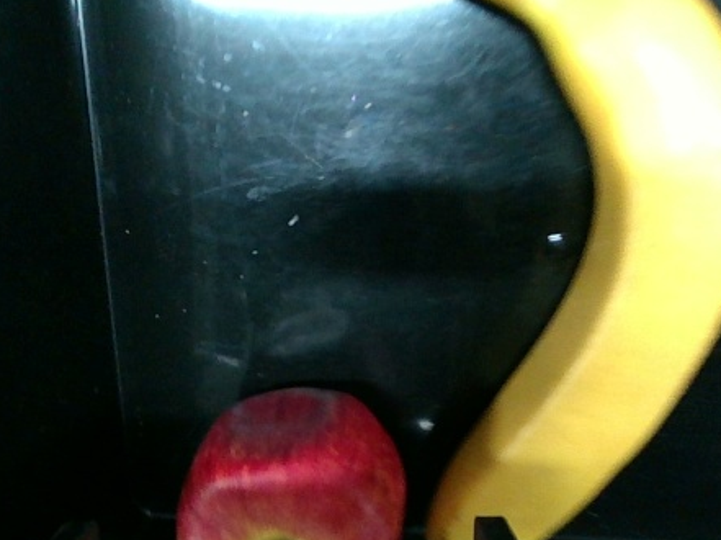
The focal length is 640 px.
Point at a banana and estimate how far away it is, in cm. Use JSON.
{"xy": [636, 270], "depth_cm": 16.6}
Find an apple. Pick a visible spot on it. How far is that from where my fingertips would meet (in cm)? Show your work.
Where the fingertips would meet: pixel (290, 533), depth ≈ 16.4 cm
Apple: pixel (290, 516), depth ≈ 16.6 cm
Forward = object depth - fingertip depth = 16.6 - 16.4 = 0.2 cm
Right of the fingertips ≈ 0.0 cm
Down from the fingertips ≈ -0.4 cm
Total distance = sqrt(forward^2 + right^2 + down^2) = sqrt(0.2^2 + 0.0^2 + (-0.4)^2) = 0.4 cm
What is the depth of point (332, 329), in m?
0.21
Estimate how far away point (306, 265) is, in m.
0.21
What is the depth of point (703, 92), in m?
0.15
